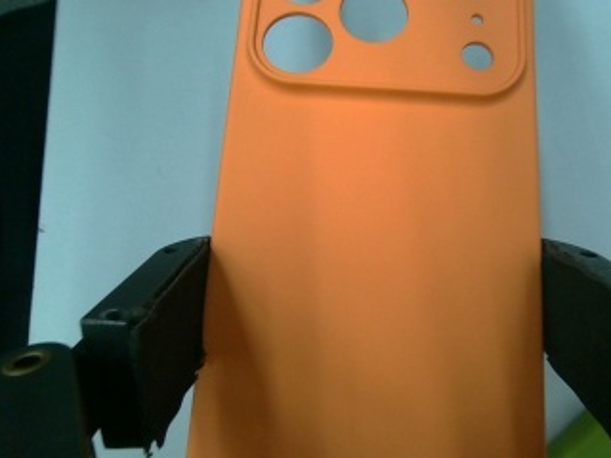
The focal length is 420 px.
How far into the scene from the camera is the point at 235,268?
3.36 inches

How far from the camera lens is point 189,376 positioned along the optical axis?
78mm

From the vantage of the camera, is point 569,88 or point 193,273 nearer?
point 193,273

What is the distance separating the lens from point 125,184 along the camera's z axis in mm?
192

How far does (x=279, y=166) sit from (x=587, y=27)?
0.633 ft

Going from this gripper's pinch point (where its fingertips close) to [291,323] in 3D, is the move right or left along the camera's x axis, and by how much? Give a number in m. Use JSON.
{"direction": "left", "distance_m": 0.018}

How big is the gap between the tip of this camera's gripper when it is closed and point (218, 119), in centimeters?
11.8

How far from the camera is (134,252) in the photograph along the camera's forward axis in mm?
184

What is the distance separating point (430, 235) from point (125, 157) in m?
0.160

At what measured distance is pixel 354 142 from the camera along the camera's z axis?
0.284ft

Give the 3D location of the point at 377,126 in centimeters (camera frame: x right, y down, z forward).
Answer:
(1.5, -2.2, 8.7)

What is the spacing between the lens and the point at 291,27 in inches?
8.04

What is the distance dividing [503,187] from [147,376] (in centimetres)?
7.4

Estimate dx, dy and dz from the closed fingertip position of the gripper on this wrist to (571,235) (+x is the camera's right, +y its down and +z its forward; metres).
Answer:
(0.096, -0.006, 0.055)

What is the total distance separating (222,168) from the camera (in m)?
0.088

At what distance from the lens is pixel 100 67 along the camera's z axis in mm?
210

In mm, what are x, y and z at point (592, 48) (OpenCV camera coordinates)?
(136, -85, 187)

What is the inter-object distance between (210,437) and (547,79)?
0.200 m

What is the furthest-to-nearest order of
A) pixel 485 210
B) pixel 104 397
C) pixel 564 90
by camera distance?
pixel 564 90
pixel 485 210
pixel 104 397

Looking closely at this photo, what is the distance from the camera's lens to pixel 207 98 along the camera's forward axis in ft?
0.654

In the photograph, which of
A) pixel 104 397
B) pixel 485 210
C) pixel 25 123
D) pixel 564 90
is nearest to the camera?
pixel 104 397

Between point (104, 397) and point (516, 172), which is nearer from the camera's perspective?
point (104, 397)

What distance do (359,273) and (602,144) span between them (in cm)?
15.8

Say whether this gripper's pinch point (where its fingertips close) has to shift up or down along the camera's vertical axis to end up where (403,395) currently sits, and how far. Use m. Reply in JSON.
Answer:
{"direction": "down", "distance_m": 0.024}

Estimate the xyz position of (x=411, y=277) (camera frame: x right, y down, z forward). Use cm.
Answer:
(2.1, 1.0, 8.3)

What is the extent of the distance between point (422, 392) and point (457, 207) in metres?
0.038

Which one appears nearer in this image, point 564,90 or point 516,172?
point 516,172
